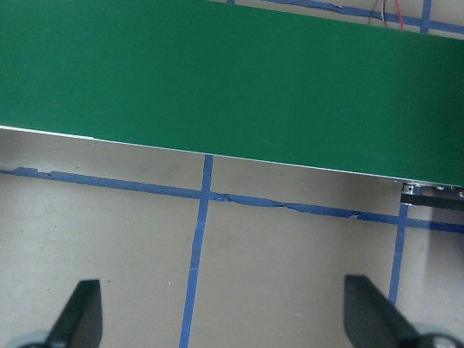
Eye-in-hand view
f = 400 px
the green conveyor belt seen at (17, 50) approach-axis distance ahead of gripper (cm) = 23.9
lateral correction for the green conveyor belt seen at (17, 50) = left
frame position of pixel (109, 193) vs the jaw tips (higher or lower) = higher
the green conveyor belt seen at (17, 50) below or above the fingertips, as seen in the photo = above
